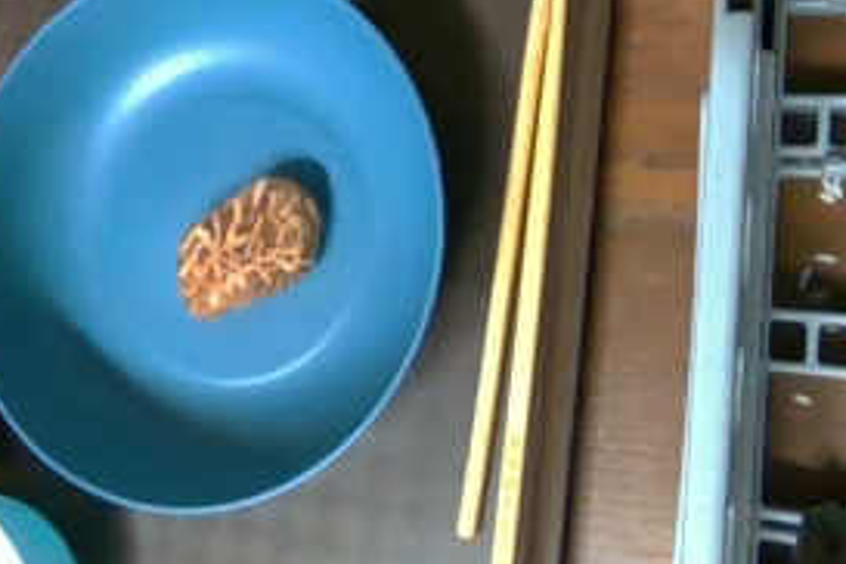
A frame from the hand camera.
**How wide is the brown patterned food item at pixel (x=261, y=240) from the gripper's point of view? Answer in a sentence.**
That'd be about 1.5 inches.

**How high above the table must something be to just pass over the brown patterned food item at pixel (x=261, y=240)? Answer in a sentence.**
Its top is 1.1 inches up.

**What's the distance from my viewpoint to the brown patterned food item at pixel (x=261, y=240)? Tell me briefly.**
About 14.7 inches from the camera.

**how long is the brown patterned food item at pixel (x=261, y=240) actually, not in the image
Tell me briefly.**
2.4 inches or so.

